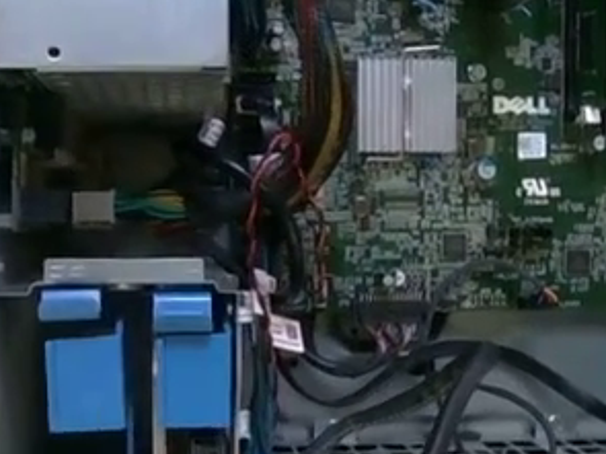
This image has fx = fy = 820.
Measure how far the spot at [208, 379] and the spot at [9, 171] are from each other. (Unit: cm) 8.2 cm
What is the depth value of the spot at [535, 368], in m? 0.390 m
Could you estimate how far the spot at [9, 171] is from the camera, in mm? 226 mm
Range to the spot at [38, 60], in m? 0.206 m
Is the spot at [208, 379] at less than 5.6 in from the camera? no
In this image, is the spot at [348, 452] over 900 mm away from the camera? no
